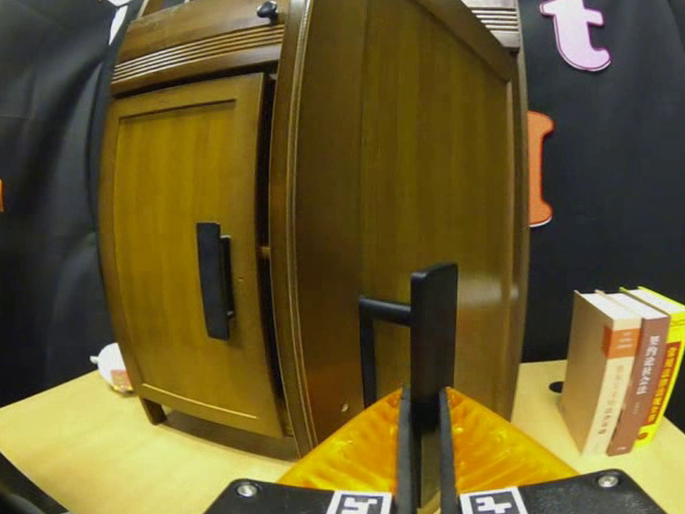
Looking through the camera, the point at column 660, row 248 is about 74.1 cm away.
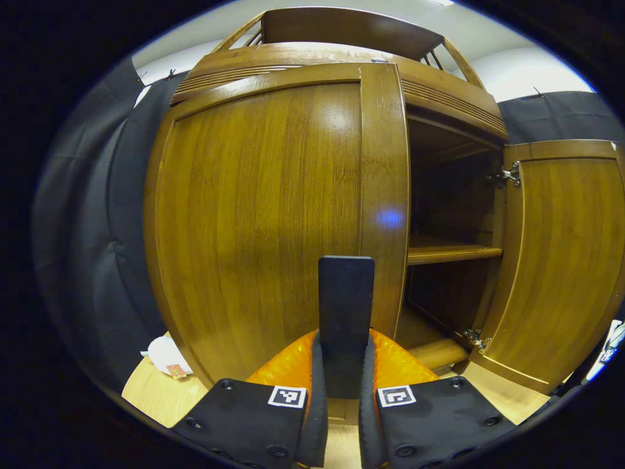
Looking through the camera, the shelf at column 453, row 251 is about 26.9 cm away.
